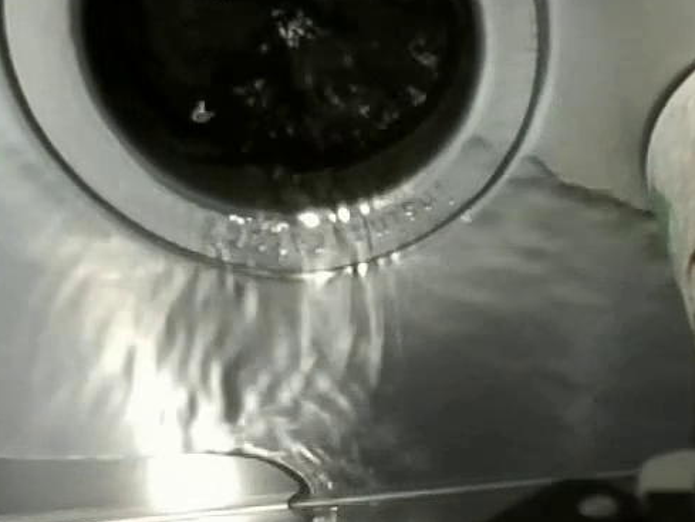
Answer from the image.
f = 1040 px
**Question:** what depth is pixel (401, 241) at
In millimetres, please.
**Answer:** Approximately 274 mm

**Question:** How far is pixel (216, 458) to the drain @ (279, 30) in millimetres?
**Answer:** Approximately 125 mm

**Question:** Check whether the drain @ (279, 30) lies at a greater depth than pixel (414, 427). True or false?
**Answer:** False

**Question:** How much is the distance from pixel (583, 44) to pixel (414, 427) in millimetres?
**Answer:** Approximately 122 mm

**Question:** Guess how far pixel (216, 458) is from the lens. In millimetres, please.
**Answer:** Approximately 310 mm

